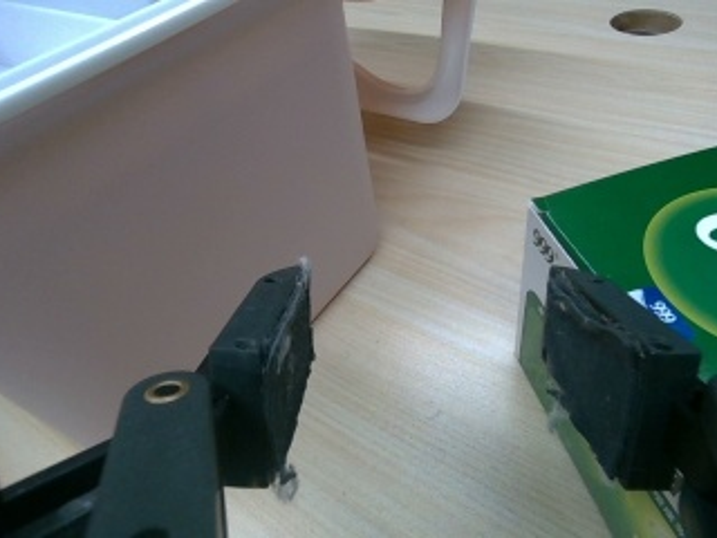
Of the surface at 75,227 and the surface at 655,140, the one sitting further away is the surface at 655,140.
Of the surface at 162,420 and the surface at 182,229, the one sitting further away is the surface at 182,229.
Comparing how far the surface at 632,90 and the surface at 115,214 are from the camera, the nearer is the surface at 115,214.
